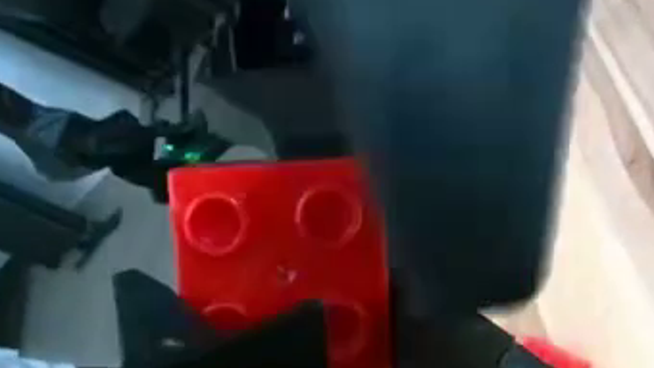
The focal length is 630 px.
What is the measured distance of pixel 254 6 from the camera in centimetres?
14.6

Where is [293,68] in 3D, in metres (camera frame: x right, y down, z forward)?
(-0.008, -0.027, 0.144)

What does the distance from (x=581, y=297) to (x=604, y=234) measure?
0.038 meters

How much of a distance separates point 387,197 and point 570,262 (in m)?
0.336

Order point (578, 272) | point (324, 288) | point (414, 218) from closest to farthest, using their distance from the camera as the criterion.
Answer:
point (414, 218), point (324, 288), point (578, 272)

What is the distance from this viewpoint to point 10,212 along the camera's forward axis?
10.063 ft

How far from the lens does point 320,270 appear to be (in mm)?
98

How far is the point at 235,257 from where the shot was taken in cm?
9.6

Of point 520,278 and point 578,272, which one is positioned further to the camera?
point 578,272

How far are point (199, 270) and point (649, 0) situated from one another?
0.372 meters

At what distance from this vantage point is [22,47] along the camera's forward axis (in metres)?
2.832

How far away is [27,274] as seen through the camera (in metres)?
3.737

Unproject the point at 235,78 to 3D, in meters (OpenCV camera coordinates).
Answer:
(-0.021, -0.024, 0.142)

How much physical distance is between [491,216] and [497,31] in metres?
0.017

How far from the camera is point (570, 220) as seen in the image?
14.51 inches

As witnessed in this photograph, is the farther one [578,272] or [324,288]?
[578,272]

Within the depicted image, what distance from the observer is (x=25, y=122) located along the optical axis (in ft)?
2.216

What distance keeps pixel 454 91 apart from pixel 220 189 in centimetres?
5.0

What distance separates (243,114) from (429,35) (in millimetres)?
87

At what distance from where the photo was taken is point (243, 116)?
140 millimetres

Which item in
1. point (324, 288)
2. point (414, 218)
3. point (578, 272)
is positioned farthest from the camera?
point (578, 272)

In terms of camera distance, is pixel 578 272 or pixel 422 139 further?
pixel 578 272

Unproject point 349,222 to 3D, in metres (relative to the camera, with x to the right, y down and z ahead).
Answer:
(0.004, 0.006, 0.098)
